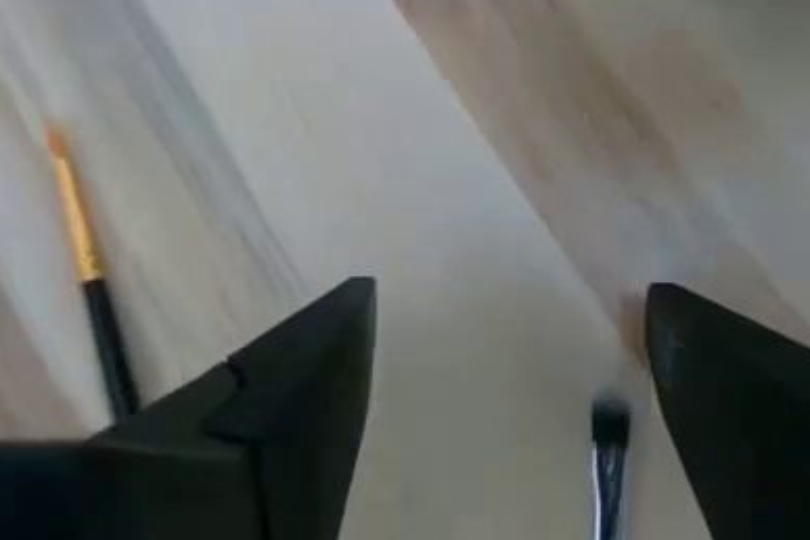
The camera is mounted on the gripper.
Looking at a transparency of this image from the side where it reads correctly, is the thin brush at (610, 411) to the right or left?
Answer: Right
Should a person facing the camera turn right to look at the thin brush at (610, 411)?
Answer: No
